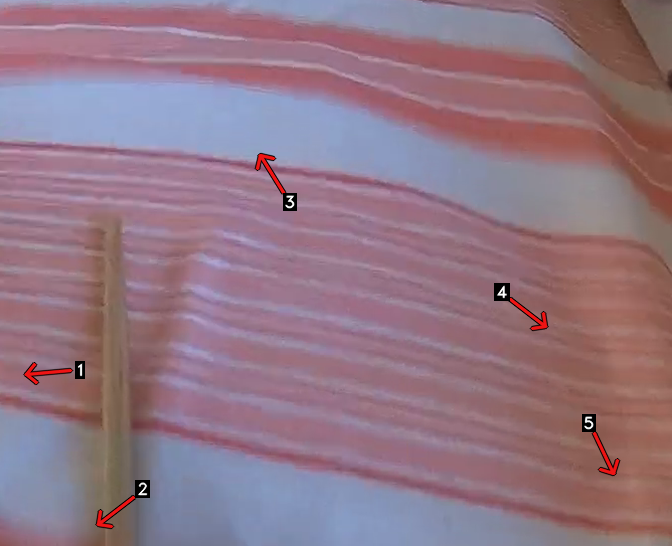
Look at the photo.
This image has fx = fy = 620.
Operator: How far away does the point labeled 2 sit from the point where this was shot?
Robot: approximately 114 millimeters
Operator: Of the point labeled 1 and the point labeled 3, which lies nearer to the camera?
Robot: the point labeled 1
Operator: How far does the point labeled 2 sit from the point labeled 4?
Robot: approximately 124 millimeters
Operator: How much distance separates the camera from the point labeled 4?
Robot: approximately 162 millimeters
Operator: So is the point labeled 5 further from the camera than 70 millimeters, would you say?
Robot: yes
